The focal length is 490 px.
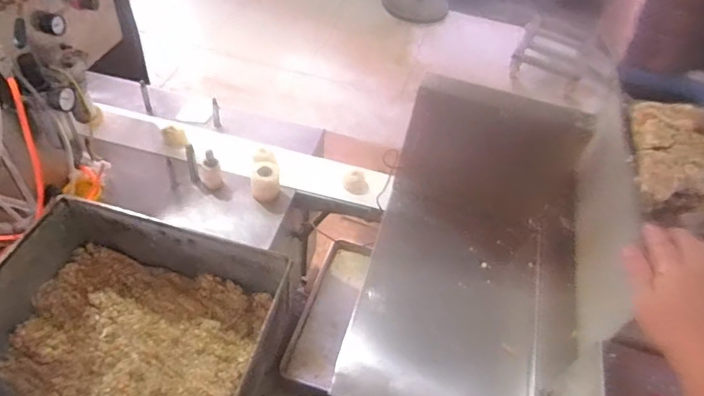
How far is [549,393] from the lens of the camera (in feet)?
2.060

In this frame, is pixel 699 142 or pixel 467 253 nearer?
pixel 699 142

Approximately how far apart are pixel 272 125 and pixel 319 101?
54.07 inches

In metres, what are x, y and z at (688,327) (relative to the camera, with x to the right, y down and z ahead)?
(0.311, 0.120, 0.448)

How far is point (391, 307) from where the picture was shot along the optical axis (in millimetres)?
785

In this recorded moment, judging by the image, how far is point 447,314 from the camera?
783 mm

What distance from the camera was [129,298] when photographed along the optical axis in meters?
0.911

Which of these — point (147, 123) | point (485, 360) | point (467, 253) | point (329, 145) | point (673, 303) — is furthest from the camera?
point (329, 145)

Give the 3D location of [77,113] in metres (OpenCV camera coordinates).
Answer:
(-0.630, -0.191, 1.133)

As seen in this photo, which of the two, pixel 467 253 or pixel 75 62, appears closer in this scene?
pixel 467 253

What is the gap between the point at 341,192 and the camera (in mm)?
1302

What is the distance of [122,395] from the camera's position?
80.0 centimetres

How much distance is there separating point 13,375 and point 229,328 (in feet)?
1.181

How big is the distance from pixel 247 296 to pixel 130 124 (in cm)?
71.4

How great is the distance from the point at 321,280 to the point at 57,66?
1.179 metres

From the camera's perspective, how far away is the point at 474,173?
2.822 ft

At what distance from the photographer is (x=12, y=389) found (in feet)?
2.631

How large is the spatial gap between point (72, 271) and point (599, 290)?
885mm

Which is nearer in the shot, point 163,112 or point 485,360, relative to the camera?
point 485,360

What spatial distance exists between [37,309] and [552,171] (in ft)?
3.017

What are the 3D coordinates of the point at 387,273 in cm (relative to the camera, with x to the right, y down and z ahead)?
(6.1, 12.8, 82.2)

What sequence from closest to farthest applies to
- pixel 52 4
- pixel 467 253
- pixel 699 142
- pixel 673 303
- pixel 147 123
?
pixel 673 303 < pixel 699 142 < pixel 467 253 < pixel 52 4 < pixel 147 123

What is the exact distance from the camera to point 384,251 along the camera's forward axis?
84.2 cm
